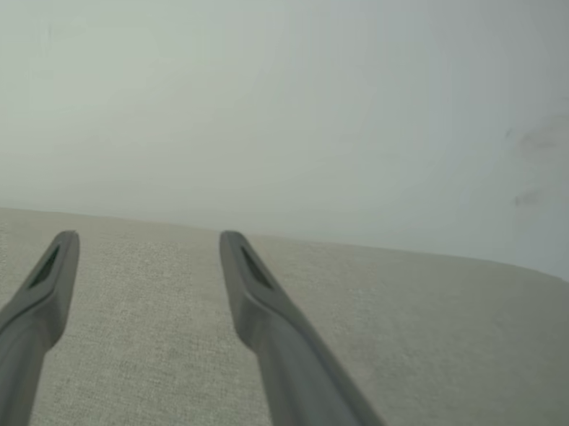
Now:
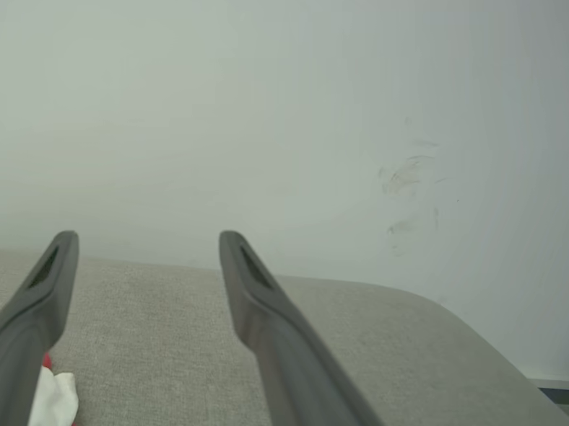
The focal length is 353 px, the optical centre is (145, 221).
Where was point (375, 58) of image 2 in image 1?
out of view
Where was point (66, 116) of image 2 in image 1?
[146, 78]
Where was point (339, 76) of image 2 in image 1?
[466, 19]
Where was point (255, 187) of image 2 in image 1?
[353, 152]
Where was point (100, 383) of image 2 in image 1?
[205, 349]
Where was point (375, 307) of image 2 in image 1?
[507, 287]
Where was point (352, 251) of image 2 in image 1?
[465, 226]
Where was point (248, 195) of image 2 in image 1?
[344, 161]
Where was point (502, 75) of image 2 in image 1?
out of view
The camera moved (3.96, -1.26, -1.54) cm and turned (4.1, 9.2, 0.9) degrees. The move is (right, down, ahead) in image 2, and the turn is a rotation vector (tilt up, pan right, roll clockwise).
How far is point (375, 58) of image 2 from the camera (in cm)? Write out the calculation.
Same point in image 1: out of view, so can't triangulate
Estimated depth ≈ 51.6 cm
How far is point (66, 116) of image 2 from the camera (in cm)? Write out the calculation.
Same point in image 1: (146, 78)
Lens distortion: small
Without the rotation = (146, 78) rotated by (-4.1, -9.2, -0.9) degrees = (88, 105)
Shift in x = 88 - 66 = 22 px
Pixels from centre = 88 - 145 = -57 px
Depth = (focal length · move right - pixels from centre · move ahead) / shift = (353 · 3.96 - (-57) · (-1.54)) / 22 = (1397.88 - 87.78) / 22 = 1310.1 / 22 = 59.5 cm
